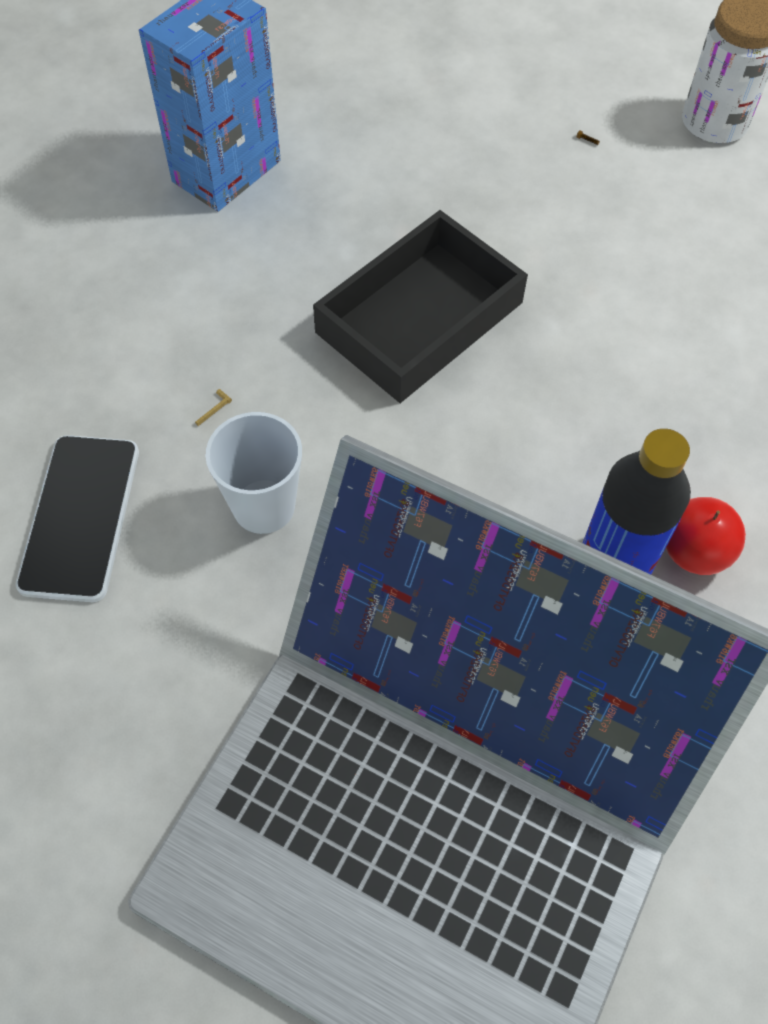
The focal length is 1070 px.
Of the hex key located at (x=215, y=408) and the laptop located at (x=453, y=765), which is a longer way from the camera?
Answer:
The hex key.
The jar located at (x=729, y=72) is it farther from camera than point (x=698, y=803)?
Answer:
Yes.
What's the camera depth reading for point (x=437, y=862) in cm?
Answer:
71.7 centimetres.
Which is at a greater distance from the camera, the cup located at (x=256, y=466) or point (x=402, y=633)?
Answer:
The cup located at (x=256, y=466).
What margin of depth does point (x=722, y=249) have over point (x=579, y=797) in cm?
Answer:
26.5 centimetres.
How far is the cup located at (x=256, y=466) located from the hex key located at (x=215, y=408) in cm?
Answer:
8.1 centimetres.
